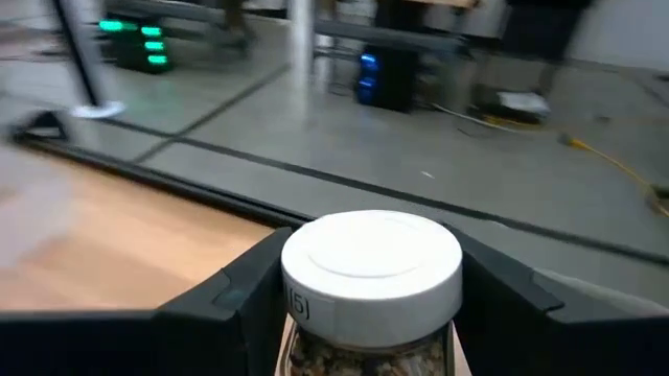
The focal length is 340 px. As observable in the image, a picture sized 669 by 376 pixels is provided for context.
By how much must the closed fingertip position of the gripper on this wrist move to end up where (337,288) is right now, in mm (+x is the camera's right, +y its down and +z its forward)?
(-10, 4, -36)

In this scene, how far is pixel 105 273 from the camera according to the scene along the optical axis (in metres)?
0.345

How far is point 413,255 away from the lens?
82mm

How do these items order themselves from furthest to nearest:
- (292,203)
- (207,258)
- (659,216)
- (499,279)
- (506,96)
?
(506,96) → (659,216) → (292,203) → (207,258) → (499,279)

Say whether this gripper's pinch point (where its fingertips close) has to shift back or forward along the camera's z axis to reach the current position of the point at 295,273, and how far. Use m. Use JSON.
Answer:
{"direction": "back", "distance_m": 0.032}

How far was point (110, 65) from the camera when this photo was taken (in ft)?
11.637

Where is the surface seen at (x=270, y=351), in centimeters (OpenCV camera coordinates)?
(-1.5, 3.9, 7.9)

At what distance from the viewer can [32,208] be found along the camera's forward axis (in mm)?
340

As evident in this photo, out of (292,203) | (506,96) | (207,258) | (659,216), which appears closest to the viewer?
(207,258)

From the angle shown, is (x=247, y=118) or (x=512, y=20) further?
(x=512, y=20)

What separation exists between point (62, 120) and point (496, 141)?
2.865 m

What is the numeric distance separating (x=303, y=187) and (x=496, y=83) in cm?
253.8

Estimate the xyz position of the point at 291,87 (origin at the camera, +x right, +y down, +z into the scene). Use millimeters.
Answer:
(-442, -987, 3402)

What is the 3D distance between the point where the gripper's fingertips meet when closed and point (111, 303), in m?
0.320

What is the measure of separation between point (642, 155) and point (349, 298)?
3.747 meters

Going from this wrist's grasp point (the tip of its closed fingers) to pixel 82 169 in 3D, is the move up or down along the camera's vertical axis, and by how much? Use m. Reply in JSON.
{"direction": "up", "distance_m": 0.040}

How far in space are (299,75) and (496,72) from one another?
85.46 inches

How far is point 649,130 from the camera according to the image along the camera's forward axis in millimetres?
3193

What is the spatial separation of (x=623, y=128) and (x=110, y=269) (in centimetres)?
415.6

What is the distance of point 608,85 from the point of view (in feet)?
13.639

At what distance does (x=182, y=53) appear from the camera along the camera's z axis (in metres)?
4.009

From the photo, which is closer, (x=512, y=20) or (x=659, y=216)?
(x=659, y=216)

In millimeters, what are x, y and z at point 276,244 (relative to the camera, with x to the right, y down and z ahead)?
(-16, 16, 91)

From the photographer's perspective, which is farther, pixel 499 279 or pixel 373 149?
pixel 373 149

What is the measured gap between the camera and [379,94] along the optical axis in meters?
3.009

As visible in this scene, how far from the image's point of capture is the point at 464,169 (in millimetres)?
2391

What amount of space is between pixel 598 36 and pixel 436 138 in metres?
3.250
